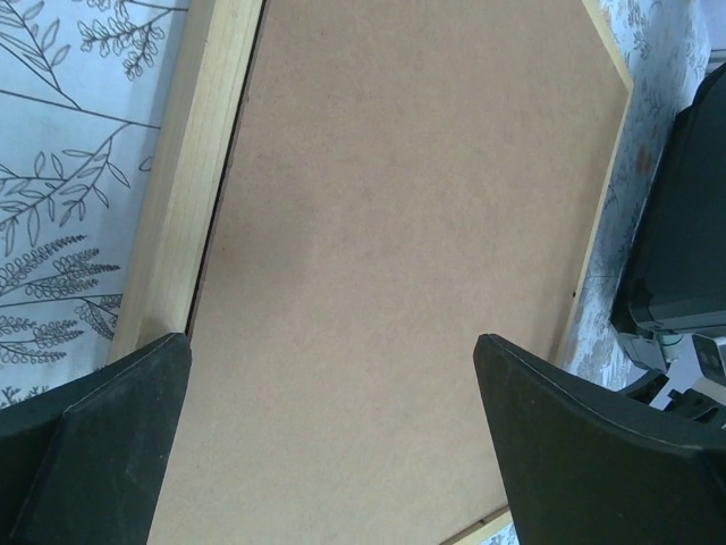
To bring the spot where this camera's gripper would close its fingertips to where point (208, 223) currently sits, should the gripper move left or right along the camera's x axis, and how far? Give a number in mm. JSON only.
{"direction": "left", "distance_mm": 42}

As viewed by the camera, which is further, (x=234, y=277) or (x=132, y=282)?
(x=234, y=277)

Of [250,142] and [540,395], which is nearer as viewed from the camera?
[540,395]

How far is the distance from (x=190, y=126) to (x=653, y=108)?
598mm

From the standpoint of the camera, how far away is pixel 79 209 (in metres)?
0.13

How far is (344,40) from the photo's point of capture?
19.0 cm

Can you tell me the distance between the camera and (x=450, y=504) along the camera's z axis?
0.36 meters

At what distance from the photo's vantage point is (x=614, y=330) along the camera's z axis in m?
0.64

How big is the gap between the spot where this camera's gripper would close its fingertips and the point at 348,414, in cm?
10.7

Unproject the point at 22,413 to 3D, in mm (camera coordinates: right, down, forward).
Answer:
(-59, 24, 80)

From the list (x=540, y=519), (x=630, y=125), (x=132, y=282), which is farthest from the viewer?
(x=630, y=125)

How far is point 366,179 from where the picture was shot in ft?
0.71

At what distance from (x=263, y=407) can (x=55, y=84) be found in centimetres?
13.4

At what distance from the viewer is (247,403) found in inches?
7.51

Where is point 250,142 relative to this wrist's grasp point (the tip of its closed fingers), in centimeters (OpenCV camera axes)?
(-3.0, -6.5, 1.7)

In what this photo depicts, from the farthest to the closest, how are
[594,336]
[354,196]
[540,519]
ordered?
[594,336]
[354,196]
[540,519]

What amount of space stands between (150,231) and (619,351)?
708 millimetres

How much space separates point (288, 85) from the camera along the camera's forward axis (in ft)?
0.57

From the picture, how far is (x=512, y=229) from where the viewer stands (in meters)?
0.34

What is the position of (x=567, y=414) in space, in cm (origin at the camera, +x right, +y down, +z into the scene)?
(3.8, 2.7, 9.2)

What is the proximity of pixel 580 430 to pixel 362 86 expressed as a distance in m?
0.16

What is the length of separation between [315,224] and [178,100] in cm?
7.2

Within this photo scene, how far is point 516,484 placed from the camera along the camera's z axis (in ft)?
0.38

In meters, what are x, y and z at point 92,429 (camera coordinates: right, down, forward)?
(-0.049, 0.029, 0.086)

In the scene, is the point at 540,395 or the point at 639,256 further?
the point at 639,256

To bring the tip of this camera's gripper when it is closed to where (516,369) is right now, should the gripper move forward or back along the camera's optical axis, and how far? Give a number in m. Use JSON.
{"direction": "back", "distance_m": 0.032}

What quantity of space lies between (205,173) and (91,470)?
95 millimetres
